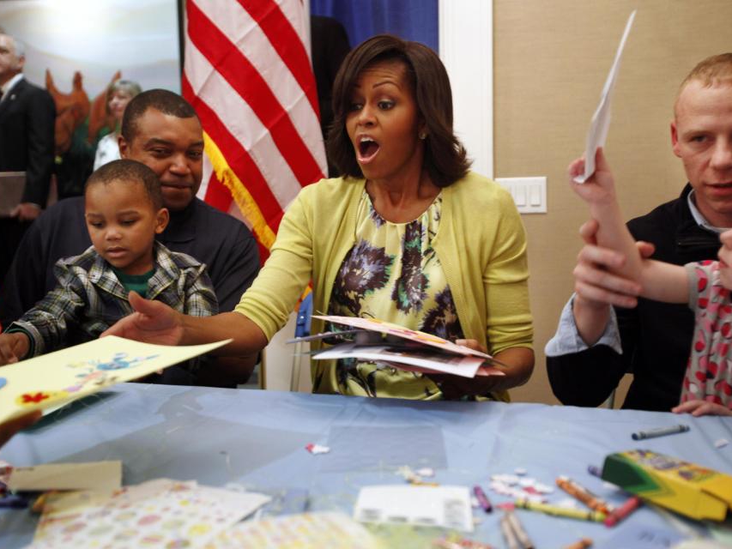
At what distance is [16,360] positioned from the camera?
1604mm

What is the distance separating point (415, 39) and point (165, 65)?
2217 mm

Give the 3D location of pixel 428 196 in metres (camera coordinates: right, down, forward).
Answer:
(0.18, -0.23, 1.95)

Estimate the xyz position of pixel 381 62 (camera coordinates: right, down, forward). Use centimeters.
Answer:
(4, -59, 188)

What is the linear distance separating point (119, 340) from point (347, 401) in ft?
1.51

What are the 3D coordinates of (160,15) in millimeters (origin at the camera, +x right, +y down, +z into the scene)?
(-1387, -1748, 4533)

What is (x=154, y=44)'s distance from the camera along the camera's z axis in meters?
4.56

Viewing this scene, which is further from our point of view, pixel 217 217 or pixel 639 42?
pixel 639 42

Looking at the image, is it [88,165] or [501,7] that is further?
[88,165]

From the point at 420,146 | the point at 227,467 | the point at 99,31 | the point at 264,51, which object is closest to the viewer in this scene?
the point at 227,467

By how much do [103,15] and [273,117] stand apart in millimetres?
2585

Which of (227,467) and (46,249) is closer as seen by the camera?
(227,467)

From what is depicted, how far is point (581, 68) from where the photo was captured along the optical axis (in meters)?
2.80

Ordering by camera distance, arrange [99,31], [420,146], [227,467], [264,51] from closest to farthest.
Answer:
[227,467] → [420,146] → [264,51] → [99,31]

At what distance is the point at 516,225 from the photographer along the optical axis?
72.9 inches

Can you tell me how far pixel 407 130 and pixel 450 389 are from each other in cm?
76

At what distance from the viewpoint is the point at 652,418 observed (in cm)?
125

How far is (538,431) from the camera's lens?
3.87 ft

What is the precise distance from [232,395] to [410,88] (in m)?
1.00

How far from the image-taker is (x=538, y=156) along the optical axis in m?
2.87

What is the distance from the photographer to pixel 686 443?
1.12 m

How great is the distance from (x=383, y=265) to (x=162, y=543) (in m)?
1.14

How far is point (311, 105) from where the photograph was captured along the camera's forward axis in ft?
9.26
